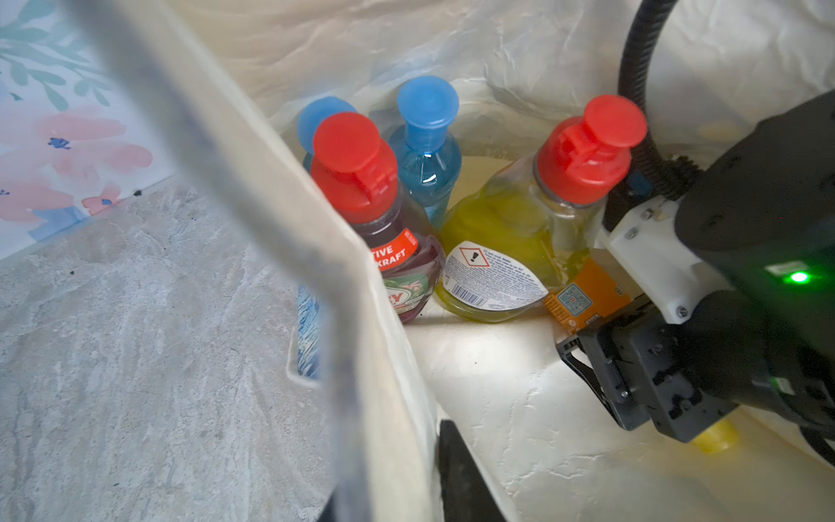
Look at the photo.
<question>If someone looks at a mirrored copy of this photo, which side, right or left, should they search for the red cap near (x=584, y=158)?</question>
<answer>Left</answer>
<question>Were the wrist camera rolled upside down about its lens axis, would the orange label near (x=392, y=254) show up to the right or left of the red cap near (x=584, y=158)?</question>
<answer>Right</answer>
